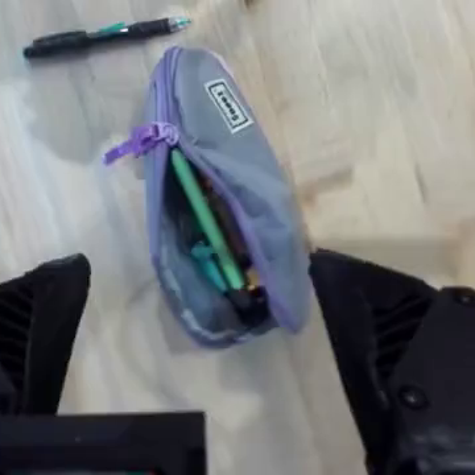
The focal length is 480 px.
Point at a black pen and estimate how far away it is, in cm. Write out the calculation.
Location: (66, 41)
Edge pixels: (24, 50), (189, 19)
Apparent size = √((189 − 24)² + (50 − 19)²) = 168 px
Actual size ≈ 14.1 cm
Distance = focal length × actual size ÷ apparent size = 480 × 14.1 ÷ 168 = 40.3 cm
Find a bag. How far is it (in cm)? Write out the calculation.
Location: (198, 114)
Edge pixels: (154, 73), (267, 330)
Apparent size = √((267 − 154)² + (330 − 73)²) = 281 px
Actual size ≈ 20.0 cm
Distance = focal length × actual size ÷ apparent size = 480 × 20.0 ÷ 281 = 34.2 cm
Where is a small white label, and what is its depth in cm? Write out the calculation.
Location: (236, 118)
Edge pixels: (215, 81), (243, 128)
Apparent size = √((243 − 215)² + (128 − 81)²) = 55 px
Actual size ≈ 3.9 cm
Distance = focal length × actual size ÷ apparent size = 480 × 3.9 ÷ 55 = 34.0 cm
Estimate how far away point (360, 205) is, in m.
0.379
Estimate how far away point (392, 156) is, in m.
0.374
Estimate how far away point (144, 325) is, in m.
0.412
